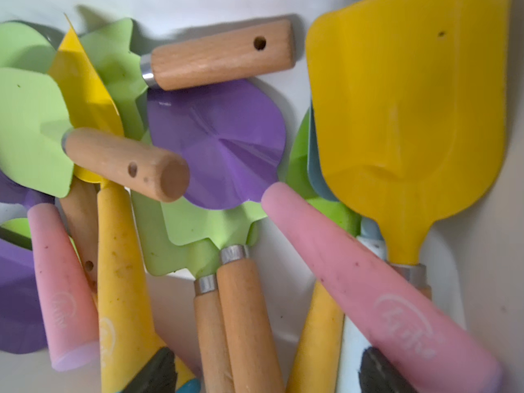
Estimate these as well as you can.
What distance separates the pink handle @ column 383, row 295 from the camera?
approximately 8.9 cm
From where the fingers are now, what move reaches the yellow shovel @ column 408, row 103? Give all three directions.
right by 4.9 cm, then up by 7.3 cm, then forward by 4.2 cm
Looking at the image, is the pink handle @ column 383, row 295 situated on the gripper's left or right?
right
How far vertically does the pink handle @ column 383, row 295 sit from the gripper's forward line, in the gripper's own frame?
up by 2.3 cm
